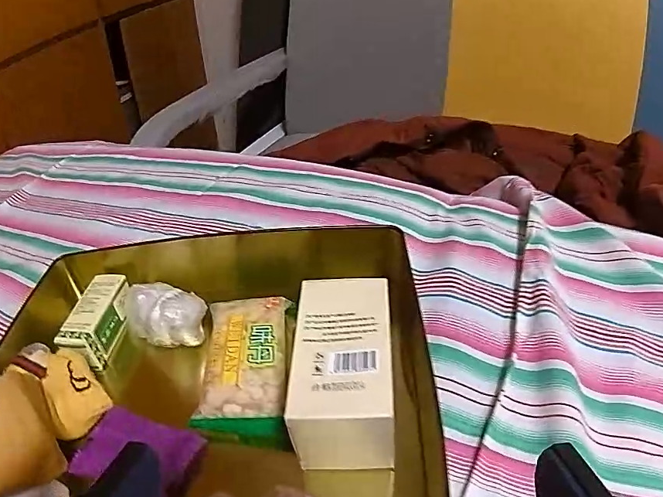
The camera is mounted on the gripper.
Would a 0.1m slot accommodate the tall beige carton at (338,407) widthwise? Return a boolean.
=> true
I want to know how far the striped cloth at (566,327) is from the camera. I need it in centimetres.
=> It's roughly 30.5cm from the lens.
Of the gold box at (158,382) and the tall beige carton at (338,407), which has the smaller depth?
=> The tall beige carton is closer.
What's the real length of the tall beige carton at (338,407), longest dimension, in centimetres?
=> About 10.7cm, I think.
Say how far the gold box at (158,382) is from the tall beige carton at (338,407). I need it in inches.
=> 5.9in
